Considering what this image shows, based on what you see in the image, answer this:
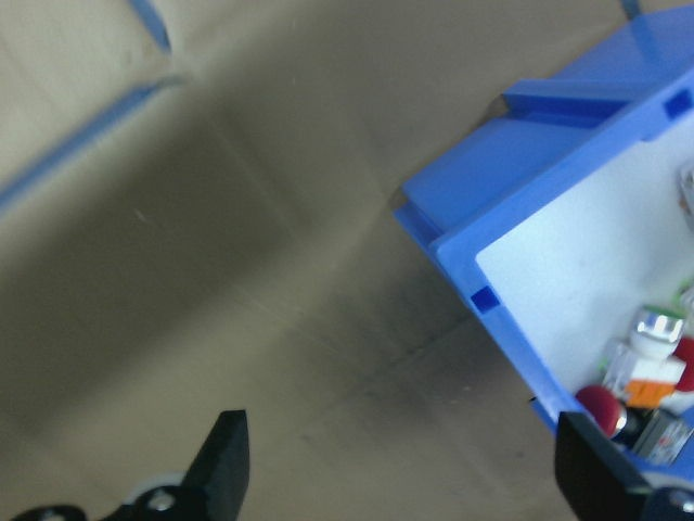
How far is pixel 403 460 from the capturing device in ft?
1.300

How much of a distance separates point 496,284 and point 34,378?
0.317 meters

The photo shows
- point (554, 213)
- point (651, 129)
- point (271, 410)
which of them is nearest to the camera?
point (651, 129)

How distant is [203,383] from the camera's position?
352 mm

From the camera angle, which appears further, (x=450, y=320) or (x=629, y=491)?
(x=450, y=320)

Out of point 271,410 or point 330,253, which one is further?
point 271,410

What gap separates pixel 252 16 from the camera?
0.281 metres

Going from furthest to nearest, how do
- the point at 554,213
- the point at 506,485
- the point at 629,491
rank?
the point at 506,485
the point at 554,213
the point at 629,491

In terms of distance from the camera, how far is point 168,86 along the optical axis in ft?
0.944

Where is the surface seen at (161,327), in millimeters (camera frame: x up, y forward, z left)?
(-44, 335, 127)

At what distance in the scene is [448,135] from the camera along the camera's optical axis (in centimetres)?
31.8

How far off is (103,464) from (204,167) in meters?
0.230

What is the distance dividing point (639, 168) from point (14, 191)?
39.4 centimetres

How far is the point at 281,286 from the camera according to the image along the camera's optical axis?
33.6 cm

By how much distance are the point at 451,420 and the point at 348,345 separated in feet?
0.351

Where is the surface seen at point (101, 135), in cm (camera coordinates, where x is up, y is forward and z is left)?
(7.3, 29.1, 14.5)

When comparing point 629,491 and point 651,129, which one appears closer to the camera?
point 629,491

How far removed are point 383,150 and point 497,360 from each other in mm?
182

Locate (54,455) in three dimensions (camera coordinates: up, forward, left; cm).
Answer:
(-13.8, 35.5, 21.1)

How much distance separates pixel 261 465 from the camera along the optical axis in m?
0.380

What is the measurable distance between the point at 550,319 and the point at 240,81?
26.4cm

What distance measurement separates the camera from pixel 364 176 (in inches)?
12.58

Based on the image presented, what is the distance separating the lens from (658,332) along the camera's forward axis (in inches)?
13.95
